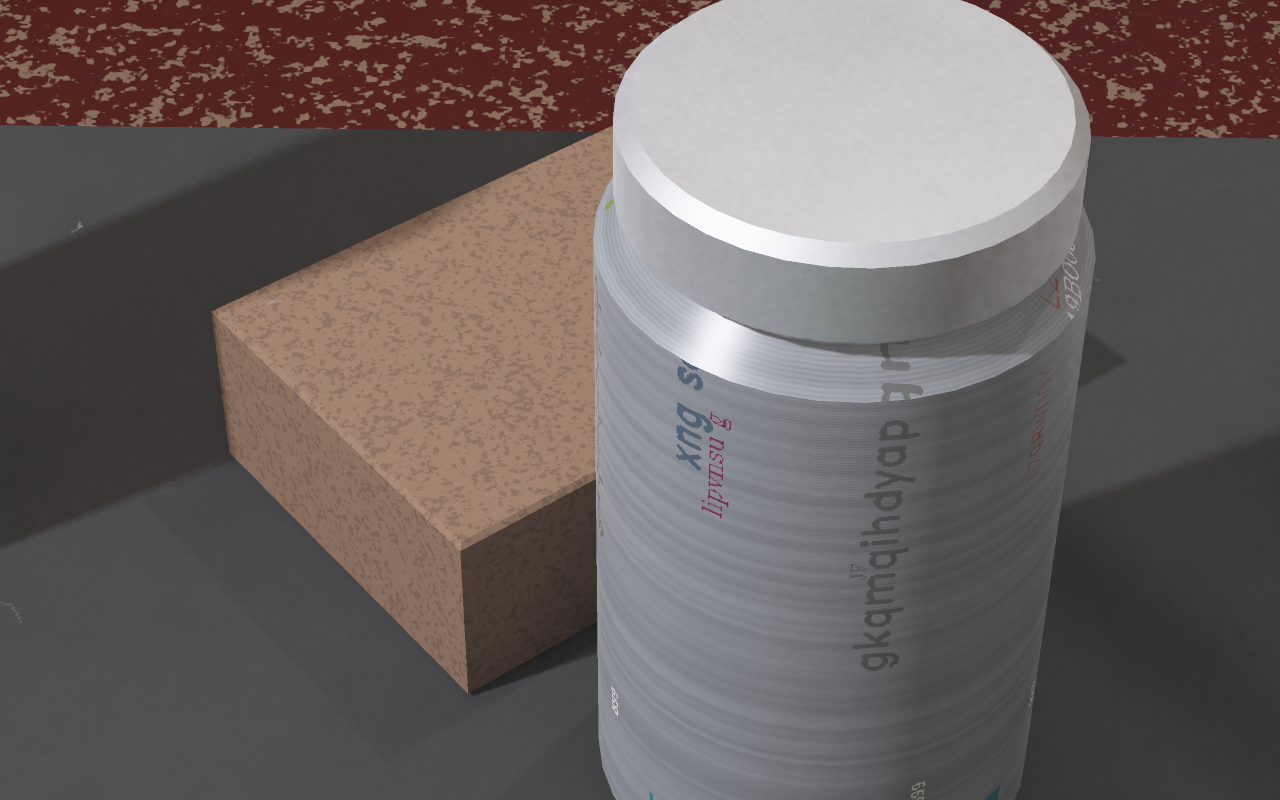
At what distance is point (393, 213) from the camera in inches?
20.23

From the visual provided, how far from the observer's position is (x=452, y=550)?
1.339 feet

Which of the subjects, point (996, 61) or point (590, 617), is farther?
point (590, 617)

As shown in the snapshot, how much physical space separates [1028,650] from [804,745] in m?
0.034

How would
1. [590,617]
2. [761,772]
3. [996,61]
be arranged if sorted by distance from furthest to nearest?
[590,617] → [761,772] → [996,61]

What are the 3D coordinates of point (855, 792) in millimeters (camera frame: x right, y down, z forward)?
(28, 52, 375)

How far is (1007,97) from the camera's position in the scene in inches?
13.36

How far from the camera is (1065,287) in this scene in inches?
13.42

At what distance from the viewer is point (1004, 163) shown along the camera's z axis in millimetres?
330

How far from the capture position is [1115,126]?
6.478 ft

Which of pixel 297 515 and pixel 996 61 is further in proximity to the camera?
pixel 297 515

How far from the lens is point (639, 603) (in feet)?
1.213

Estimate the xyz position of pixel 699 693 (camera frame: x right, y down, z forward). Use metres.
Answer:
(0.008, 0.038, 0.370)

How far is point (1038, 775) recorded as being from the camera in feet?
1.364

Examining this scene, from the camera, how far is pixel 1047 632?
1.434 ft

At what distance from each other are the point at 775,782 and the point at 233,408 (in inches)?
4.94

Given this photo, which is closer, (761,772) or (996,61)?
(996,61)

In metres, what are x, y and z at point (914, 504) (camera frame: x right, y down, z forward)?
(0.033, 0.013, 0.341)

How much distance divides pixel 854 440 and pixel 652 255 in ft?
0.105

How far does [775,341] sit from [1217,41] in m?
1.784

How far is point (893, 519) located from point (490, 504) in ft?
0.287

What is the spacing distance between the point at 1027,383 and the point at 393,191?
206 mm

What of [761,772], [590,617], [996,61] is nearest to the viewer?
[996,61]
